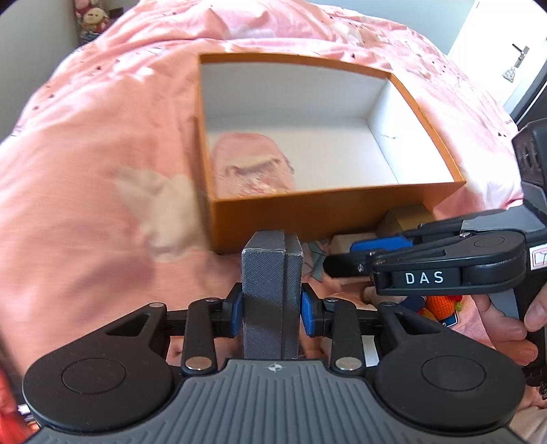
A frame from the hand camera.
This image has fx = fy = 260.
Quick one: how much further out is pixel 481,207 than the spot at 441,303? I need it in mm. -> 52
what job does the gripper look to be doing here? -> It looks to be moving small items on a bed, possibly sorting them into a container.
Verify: pixel 301,134 has smaller depth from the camera than pixel 440,316. -> No
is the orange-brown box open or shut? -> It's open, with its white interior showing.
Which of the grey textured box at 269,301 and the orange box at 307,218 is the camera farther from? -> orange box
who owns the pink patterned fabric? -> Can't tell who owns it from a photo.
How far is the pink bedspread at 102,143 from me, looking through this camera? I need it in mm. -> 187
